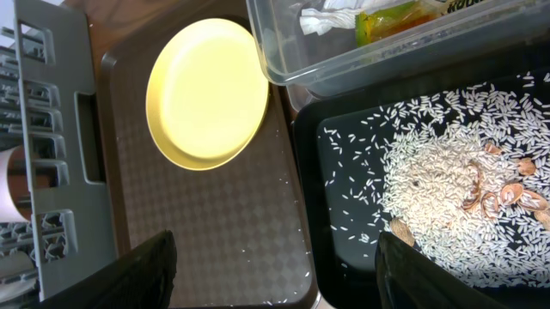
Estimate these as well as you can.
Relative to where the hand is now, is the yellow plate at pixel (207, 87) left or right?
Answer: left
The brown tray at pixel (229, 209), relative to the gripper: left side or right side?
Answer: left
In the gripper's own coordinates, how far up or down is the black tray at pixel (350, 290) from its approach axis? In cm, please. Just the number. Use signs: + is up.
Answer: -16.3
Estimate the left/right move needed to align the gripper with the black tray at pixel (350, 290). In cm, please. Just the number. Count right as positive.
Answer: 7.5
fingertips to the brown tray at pixel (229, 209), forward component along the gripper's axis only? In cm, please. Just the number.
Answer: 20.5
